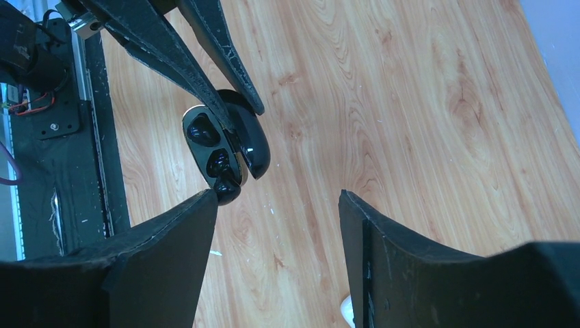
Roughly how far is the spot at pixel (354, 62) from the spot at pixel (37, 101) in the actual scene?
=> distance from the spot at pixel (354, 62) to the spot at pixel (37, 101) is roughly 509 millimeters
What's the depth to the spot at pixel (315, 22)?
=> In camera coordinates, the spot at pixel (315, 22) has a depth of 492 millimeters.
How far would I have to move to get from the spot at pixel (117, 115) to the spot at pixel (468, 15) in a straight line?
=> From the spot at pixel (117, 115) to the spot at pixel (468, 15) it is 607 millimeters.
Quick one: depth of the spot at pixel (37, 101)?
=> The camera is separated from the spot at pixel (37, 101) by 458 millimeters.
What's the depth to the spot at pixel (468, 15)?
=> The depth at the spot at pixel (468, 15) is 495 millimeters.
